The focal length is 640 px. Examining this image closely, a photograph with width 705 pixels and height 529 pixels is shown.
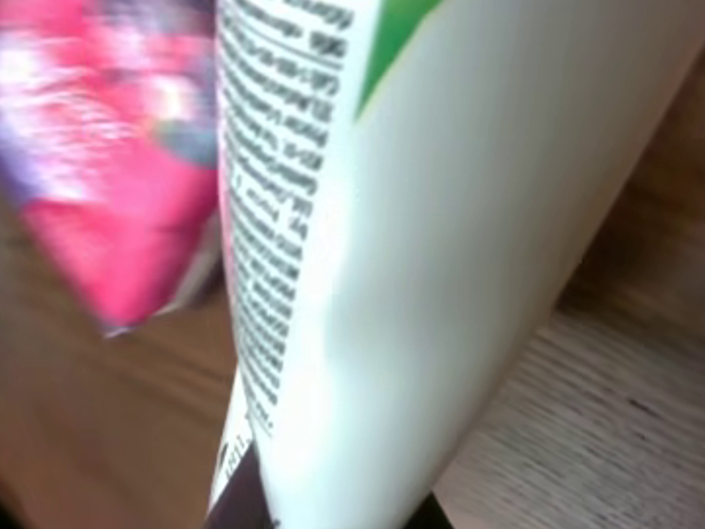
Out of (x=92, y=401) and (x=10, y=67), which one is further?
(x=92, y=401)

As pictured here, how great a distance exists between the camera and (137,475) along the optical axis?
32.9 cm

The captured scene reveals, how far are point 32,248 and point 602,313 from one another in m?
0.300

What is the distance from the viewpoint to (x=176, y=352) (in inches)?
11.49

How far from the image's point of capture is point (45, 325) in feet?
1.158

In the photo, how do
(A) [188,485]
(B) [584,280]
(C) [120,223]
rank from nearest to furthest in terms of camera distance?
(B) [584,280] → (C) [120,223] → (A) [188,485]

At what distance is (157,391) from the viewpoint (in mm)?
306

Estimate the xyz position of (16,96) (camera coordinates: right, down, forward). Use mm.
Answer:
(-117, -59, 213)

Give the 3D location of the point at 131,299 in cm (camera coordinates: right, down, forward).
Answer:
(-8.0, 1.3, 22.7)

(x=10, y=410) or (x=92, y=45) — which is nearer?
(x=92, y=45)

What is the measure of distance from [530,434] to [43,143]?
188 mm

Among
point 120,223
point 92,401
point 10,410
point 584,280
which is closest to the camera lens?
point 584,280

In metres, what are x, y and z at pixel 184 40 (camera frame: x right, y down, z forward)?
(-0.048, -0.064, 0.176)

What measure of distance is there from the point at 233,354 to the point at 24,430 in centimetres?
20.5

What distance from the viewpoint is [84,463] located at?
0.356 m

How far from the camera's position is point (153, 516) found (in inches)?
12.91

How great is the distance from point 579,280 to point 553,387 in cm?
3.5

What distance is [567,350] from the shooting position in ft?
0.626

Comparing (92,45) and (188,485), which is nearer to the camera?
(92,45)

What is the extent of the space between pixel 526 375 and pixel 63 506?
31.2 centimetres

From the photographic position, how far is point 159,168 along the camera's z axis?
0.196 metres

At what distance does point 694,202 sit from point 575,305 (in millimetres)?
42

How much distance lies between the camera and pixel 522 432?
20.4 cm
